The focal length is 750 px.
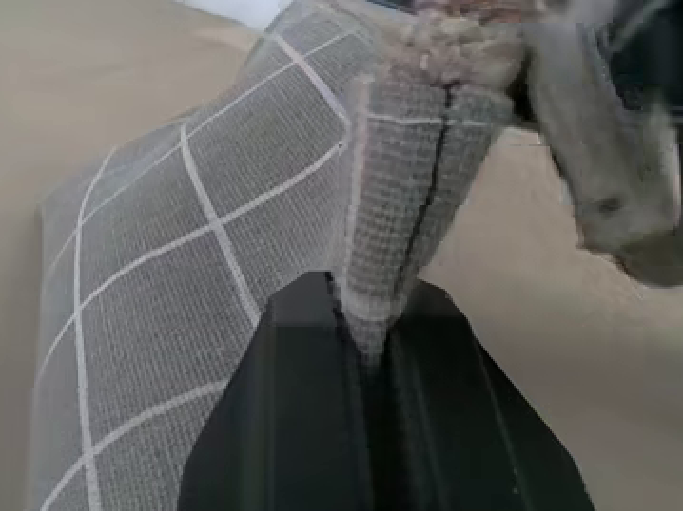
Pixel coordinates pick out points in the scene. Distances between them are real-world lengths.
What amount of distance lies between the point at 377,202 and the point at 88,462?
0.09 m

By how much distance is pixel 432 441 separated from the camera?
6.5 cm

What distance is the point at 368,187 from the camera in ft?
0.24

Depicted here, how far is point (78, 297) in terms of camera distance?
0.560 feet

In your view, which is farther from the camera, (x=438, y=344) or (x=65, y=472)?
(x=65, y=472)

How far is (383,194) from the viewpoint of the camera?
7.2cm

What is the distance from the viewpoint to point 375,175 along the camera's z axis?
0.07 meters

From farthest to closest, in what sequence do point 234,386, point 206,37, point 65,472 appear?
point 206,37 → point 65,472 → point 234,386

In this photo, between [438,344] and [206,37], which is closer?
[438,344]

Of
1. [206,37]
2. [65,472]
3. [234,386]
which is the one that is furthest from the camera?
[206,37]

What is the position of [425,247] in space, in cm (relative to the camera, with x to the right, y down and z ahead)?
(0.8, -0.1, 7.4)

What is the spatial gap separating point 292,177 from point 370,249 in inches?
2.89

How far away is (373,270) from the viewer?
0.242 ft

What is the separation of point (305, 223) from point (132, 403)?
0.145 ft

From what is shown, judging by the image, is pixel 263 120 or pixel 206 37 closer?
pixel 263 120

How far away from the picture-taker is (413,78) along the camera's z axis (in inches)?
2.70

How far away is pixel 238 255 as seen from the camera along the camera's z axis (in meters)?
0.14

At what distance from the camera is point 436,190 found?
0.235 feet

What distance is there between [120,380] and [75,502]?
2.3 centimetres

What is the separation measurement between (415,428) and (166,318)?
8.5cm

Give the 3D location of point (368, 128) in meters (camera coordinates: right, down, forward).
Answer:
(0.002, -0.012, 0.070)

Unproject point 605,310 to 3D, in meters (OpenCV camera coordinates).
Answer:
(0.108, 0.022, 0.316)

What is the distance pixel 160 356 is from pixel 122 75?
14.26 inches
